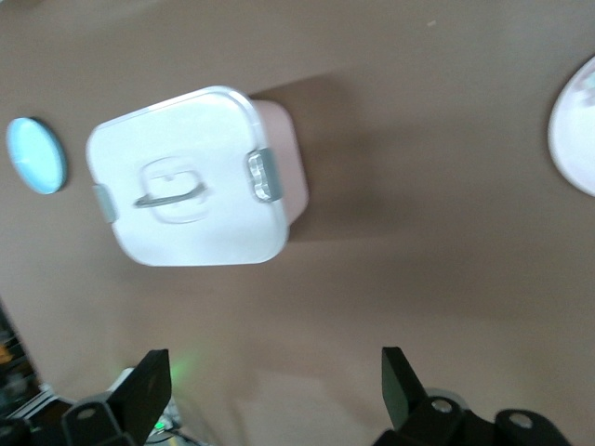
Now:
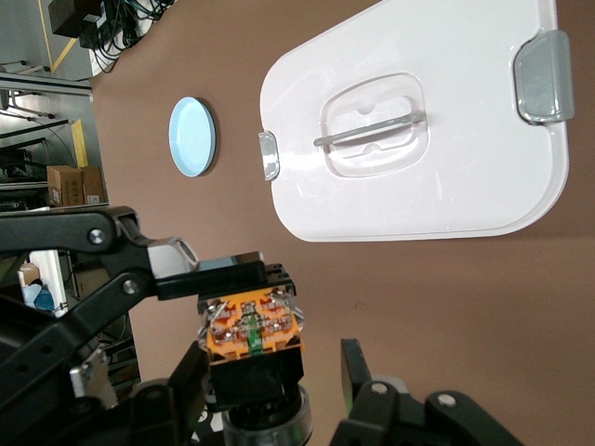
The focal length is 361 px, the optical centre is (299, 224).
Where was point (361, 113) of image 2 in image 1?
[166, 180]
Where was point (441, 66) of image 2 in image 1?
[208, 157]
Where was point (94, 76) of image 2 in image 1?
out of view
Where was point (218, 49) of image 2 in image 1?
[48, 73]
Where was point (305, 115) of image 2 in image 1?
[127, 175]
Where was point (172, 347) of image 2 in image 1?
[62, 344]
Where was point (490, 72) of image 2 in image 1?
[235, 166]
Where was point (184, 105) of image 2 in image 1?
[20, 126]
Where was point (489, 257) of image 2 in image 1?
[285, 256]
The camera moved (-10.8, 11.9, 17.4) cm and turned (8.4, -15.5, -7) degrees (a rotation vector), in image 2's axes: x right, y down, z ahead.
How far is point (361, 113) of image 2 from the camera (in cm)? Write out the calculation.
Match in image 1: (166, 180)
Lens distortion: small
Without the rotation = (166, 180) rotated by (-8.4, 15.5, 7) degrees = (272, 225)
Disparity in y = 225 - 113 = 112 px
Pixels from centre = 225 - 224 = 1 px
Depth = (focal length × move down - pixels from centre × move ahead) / disparity = (361 × 11.9 - 1 × 17.4) / 112 = (4295.9 - 17.4) / 112 = 4278.5 / 112 = 38.2 cm
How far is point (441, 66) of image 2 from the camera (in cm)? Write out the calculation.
Match in image 1: (208, 157)
Lens distortion: small
Without the rotation = (208, 157) rotated by (-8.4, 15.5, 7) degrees = (313, 208)
Disparity in y = 208 - 66 = 142 px
Pixels from centre = 208 - 224 = -16 px
Depth = (focal length × move down - pixels from centre × move ahead) / disparity = (361 × 11.9 - (-16) × 17.4) / 142 = (4295.9 - (-278.4)) / 142 = 4574.3 / 142 = 32.2 cm
